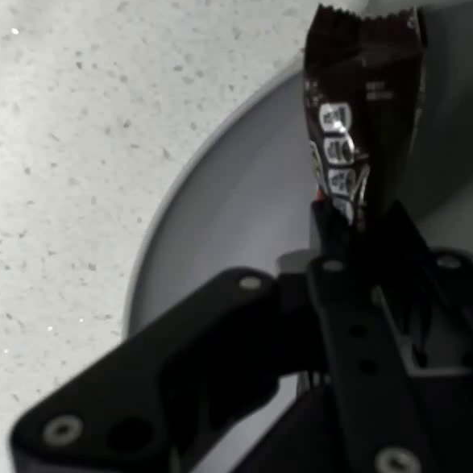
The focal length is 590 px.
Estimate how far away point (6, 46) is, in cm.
18.5
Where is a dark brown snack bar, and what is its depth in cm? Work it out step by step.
Position in the image: (365, 51)
Opposite edges: (357, 229), (366, 18)
Size in the image = sqrt((366 - 357)**2 + (229 - 18)**2) = 211 px
True size ~ 5.2 cm
Depth = focal length * true size / size in the image = 590 * 5.2 / 211 = 14.5 cm
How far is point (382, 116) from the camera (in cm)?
13.9
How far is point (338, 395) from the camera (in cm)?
8.2
